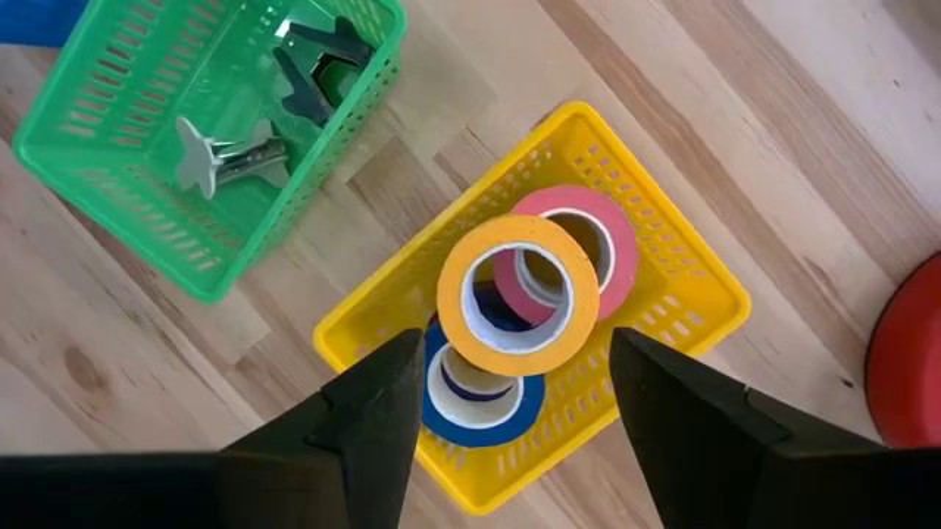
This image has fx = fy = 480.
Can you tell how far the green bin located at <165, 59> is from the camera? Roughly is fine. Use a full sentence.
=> From where the picture was taken, the green bin located at <165, 59> is about 232 millimetres away.
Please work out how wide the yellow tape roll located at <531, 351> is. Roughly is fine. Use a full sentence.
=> The width of the yellow tape roll located at <531, 351> is 60 millimetres.
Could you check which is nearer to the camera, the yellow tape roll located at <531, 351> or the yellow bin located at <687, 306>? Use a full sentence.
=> Between the yellow tape roll located at <531, 351> and the yellow bin located at <687, 306>, the one closer to the camera is the yellow tape roll.
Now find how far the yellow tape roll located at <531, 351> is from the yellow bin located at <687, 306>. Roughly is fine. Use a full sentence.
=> From the yellow bin located at <687, 306> to the yellow tape roll located at <531, 351> it is 87 millimetres.
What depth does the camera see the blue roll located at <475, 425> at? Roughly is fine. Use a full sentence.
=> From the lens, the blue roll located at <475, 425> is about 212 millimetres away.
